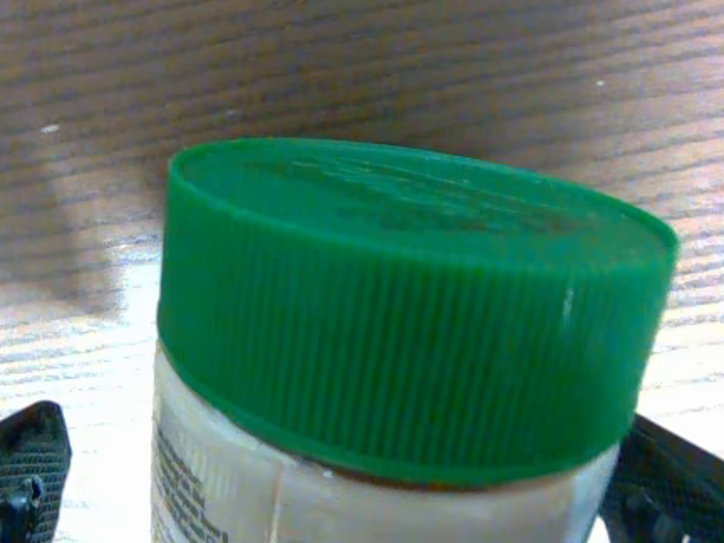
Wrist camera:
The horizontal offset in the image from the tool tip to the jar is 0.01 m right.
